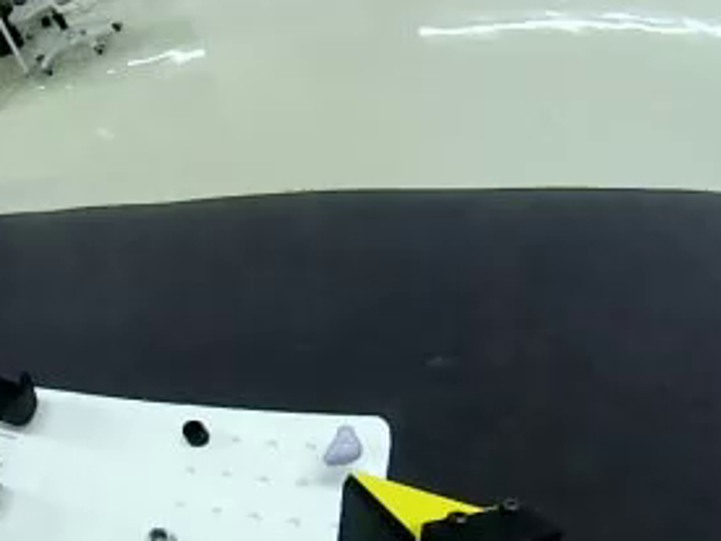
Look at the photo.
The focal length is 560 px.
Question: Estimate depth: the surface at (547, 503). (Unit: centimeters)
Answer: 24.0 centimeters

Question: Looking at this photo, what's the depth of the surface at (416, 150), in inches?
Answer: 67.4 inches

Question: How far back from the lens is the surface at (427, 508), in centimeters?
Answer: 9.5 centimeters

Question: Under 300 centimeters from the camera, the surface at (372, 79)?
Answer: Yes

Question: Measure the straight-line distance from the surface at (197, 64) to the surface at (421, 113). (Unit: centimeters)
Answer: 115.1 centimeters

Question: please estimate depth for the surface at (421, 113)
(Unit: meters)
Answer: 1.844 meters

